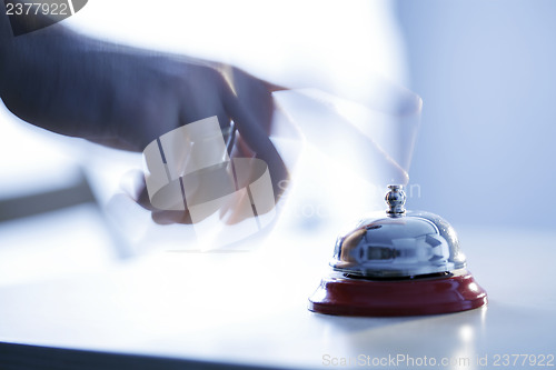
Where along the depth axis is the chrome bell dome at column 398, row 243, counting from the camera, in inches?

17.4 in

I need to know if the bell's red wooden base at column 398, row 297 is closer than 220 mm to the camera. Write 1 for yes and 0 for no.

0

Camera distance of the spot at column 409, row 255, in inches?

17.4 in

